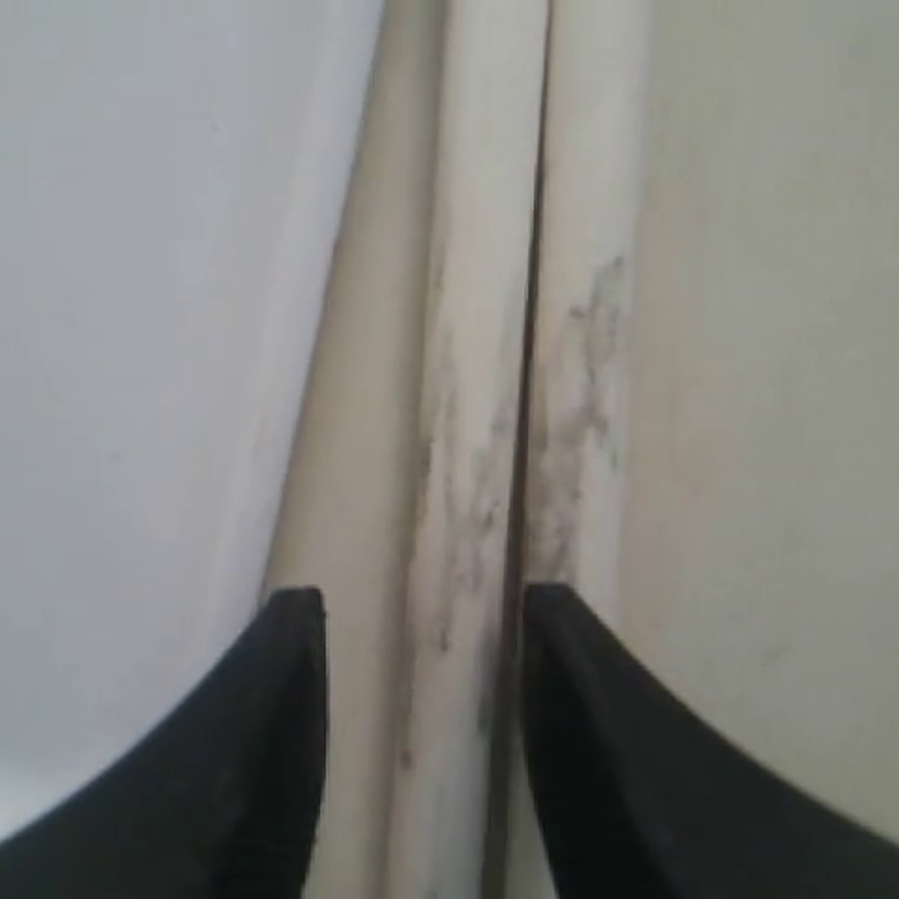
**Question:** Quick one: fingertip distance to the slim pale cream wooden drumstick at <495, 47> (mm)? Format: JSON
**Answer:** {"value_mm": 80}

